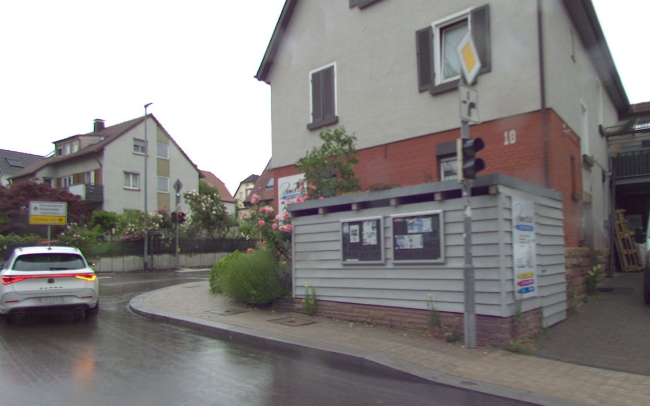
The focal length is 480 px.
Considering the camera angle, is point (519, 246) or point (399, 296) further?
point (399, 296)

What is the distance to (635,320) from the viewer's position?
816cm

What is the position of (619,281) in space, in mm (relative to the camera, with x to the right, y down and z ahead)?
(8326, 2136, 12950)

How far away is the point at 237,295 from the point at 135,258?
15.7 meters

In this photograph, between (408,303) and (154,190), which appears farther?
(154,190)

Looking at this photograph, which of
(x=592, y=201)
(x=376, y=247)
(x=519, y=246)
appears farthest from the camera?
(x=592, y=201)

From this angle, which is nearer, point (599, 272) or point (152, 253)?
point (599, 272)

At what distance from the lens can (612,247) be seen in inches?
561

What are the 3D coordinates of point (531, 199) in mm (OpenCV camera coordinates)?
(3224, -52, 7316)

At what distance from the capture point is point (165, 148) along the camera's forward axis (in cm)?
4009

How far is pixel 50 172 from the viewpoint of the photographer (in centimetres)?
3939

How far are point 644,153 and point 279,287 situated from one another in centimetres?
1288

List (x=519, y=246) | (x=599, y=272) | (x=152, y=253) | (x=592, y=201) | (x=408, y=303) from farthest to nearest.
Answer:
(x=152, y=253), (x=599, y=272), (x=592, y=201), (x=408, y=303), (x=519, y=246)

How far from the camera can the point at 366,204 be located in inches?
340

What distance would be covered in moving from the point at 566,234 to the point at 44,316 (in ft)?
31.7

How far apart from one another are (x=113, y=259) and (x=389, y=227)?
19.3m

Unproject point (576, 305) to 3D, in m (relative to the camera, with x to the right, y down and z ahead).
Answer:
(4.85, 1.91, 8.86)

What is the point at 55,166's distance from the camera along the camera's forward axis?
130 ft

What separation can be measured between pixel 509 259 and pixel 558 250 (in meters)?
2.52

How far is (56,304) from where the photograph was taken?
876cm

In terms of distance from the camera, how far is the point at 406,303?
7617 mm

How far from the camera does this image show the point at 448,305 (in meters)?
7.08

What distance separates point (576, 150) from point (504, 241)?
6.01 m
